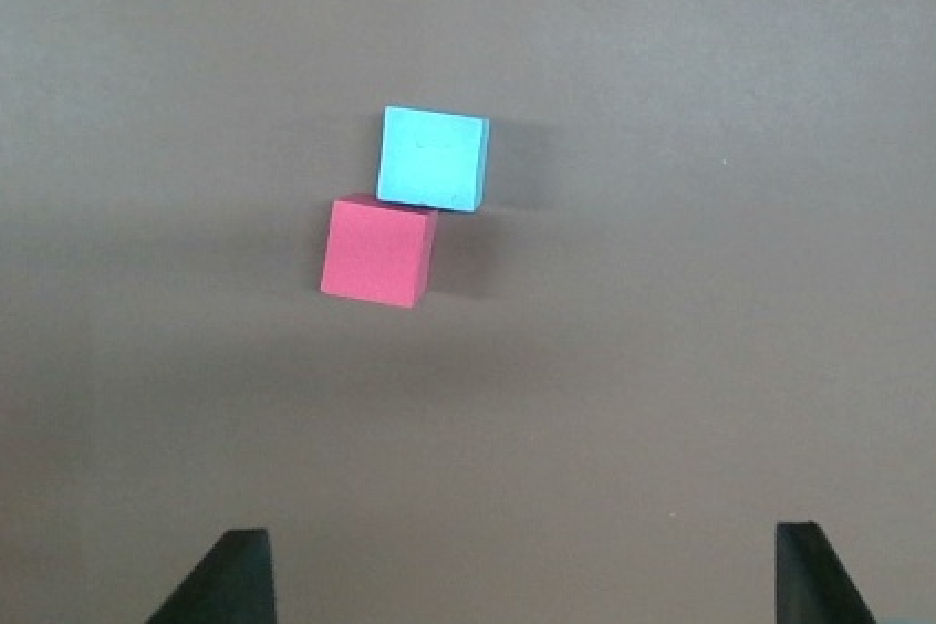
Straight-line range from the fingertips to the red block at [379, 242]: 39.3 cm.
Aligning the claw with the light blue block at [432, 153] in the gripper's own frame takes 7.9 cm left and 6.1 cm up.
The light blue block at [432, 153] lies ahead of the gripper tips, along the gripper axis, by 37.8 cm.
